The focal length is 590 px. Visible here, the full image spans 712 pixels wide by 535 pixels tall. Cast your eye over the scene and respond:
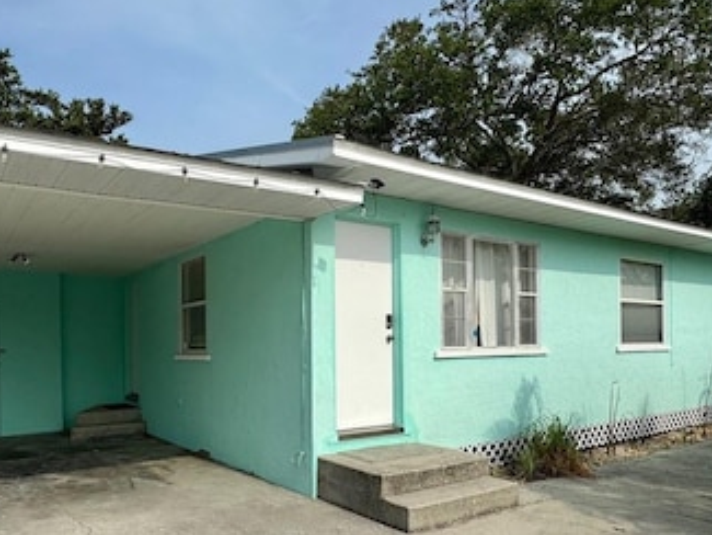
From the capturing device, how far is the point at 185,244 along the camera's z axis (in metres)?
7.27

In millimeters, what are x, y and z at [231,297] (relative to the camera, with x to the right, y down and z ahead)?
(-1416, 360, 6518)

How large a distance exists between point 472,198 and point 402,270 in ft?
3.42

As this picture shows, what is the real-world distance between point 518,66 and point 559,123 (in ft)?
6.18

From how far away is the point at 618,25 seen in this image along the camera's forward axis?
15.9m

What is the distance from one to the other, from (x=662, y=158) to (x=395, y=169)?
14336 mm

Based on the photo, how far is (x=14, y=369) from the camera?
8877 mm

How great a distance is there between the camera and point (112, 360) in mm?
9791

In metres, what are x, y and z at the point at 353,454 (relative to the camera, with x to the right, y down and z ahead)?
(-0.03, 1.74, 5.26)

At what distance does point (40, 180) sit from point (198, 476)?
3423 millimetres

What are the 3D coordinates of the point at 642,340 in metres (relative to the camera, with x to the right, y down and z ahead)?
(4.14, 1.13, 8.81)

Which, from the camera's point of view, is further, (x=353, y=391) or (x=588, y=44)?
(x=588, y=44)

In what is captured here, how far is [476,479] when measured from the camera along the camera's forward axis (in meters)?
5.16

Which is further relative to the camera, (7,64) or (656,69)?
(7,64)

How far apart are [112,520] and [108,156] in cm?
287

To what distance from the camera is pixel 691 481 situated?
20.5 feet

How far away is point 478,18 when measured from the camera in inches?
692

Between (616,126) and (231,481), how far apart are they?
14.5m

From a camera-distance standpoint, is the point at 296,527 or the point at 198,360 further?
the point at 198,360

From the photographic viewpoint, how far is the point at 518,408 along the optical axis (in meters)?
6.97

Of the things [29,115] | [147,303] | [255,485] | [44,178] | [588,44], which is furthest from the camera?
[29,115]

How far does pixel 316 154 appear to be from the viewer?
488cm

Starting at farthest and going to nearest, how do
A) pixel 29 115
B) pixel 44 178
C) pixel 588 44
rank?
pixel 29 115 → pixel 588 44 → pixel 44 178
